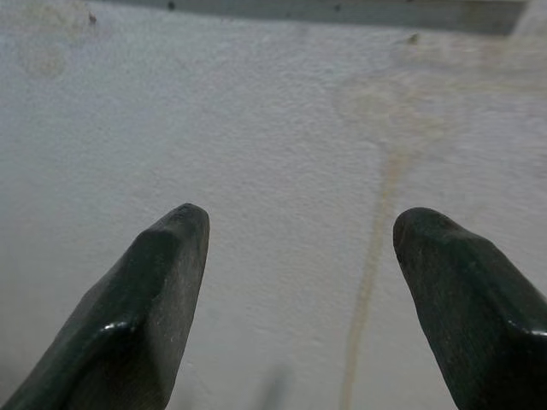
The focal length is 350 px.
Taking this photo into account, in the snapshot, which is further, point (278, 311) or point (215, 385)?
point (215, 385)

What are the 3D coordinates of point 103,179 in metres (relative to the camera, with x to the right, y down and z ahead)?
(-0.119, -0.014, 0.243)

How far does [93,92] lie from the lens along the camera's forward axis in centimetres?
20.7

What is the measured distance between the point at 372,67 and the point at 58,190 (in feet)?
0.803

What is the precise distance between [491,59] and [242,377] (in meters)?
0.292

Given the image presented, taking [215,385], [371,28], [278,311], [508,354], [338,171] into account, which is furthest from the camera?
[215,385]

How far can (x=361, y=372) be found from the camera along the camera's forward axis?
0.809 ft

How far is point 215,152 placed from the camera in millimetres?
197

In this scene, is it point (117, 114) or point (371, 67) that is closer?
point (371, 67)

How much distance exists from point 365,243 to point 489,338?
0.435 feet

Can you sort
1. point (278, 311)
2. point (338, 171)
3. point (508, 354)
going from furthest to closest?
1. point (278, 311)
2. point (338, 171)
3. point (508, 354)

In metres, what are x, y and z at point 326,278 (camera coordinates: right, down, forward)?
(0.032, 0.048, 0.214)

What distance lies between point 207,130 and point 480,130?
5.20 inches

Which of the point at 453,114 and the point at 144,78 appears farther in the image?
the point at 144,78

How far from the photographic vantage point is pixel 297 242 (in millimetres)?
209

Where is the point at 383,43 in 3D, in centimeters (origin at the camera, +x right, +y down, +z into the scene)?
(4.4, -6.4, 14.2)

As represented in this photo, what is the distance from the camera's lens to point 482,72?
136 mm

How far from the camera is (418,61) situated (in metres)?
0.142

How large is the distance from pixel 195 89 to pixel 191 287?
129 mm

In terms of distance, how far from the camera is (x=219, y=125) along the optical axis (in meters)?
0.188

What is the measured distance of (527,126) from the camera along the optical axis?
0.140 m

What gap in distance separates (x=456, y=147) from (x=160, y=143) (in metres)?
0.159

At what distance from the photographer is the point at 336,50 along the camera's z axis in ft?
0.491
